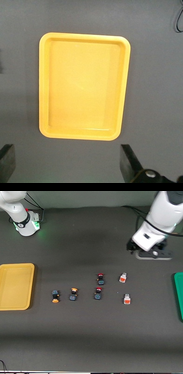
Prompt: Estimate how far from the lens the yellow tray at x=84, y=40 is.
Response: 53.0 centimeters

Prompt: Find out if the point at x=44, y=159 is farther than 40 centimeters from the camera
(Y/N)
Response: Y

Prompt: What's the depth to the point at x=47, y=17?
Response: 51.9 centimeters

